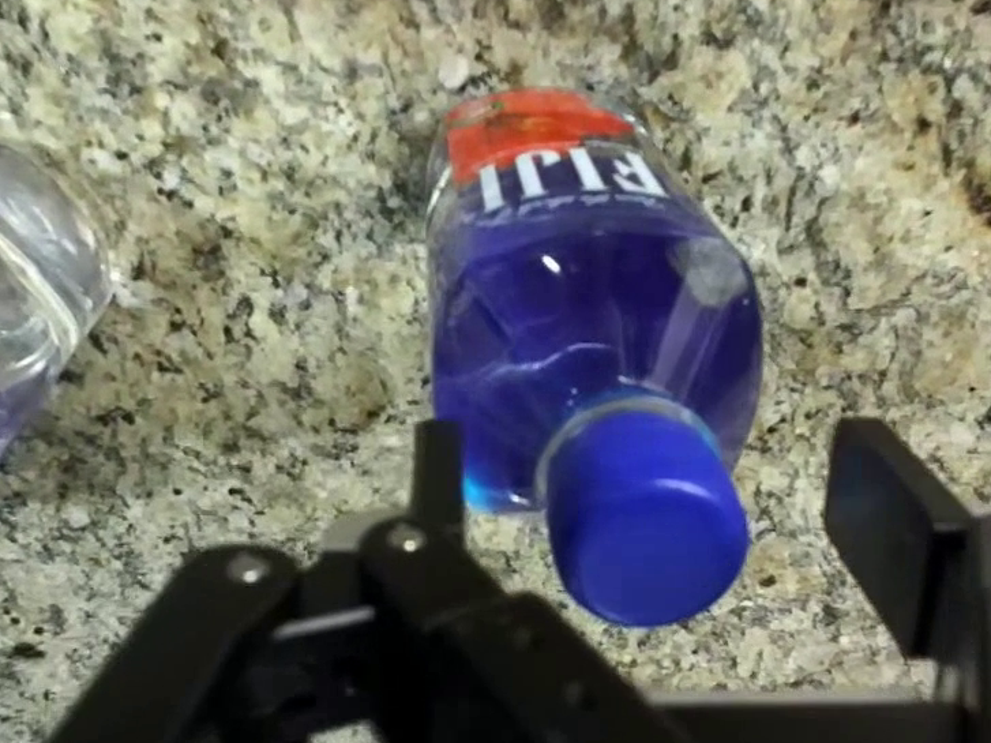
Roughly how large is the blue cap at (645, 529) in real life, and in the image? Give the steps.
Actual span ≈ 3.3 cm
Opposite edges: (600, 419), (683, 618)
Apparent span = √((683 − 600)² + (618 − 419)²) = 216 px
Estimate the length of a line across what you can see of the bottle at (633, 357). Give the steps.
Actual span ≈ 6.2 cm
Opposite edges: (432, 357), (759, 357)
Apparent span = 759 − 432 = 327 px
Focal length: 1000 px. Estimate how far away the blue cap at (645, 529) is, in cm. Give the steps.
Depth = focal length × actual span ÷ apparent span = 1000 × 3.3 ÷ 216 = 15.3 cm
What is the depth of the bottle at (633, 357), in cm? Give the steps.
Depth = focal length × actual span ÷ apparent span = 1000 × 6.2 ÷ 327 = 19.0 cm
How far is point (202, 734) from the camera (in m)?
0.093
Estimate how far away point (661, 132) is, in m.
0.302
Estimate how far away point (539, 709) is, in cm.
8.7
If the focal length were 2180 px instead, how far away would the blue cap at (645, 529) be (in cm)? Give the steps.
Depth = focal length × actual span ÷ apparent span = 2180 × 3.3 ÷ 216 = 33.3 cm
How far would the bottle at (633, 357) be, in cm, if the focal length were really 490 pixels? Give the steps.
Depth = focal length × actual span ÷ apparent span = 490 × 6.2 ÷ 327 = 9.3 cm
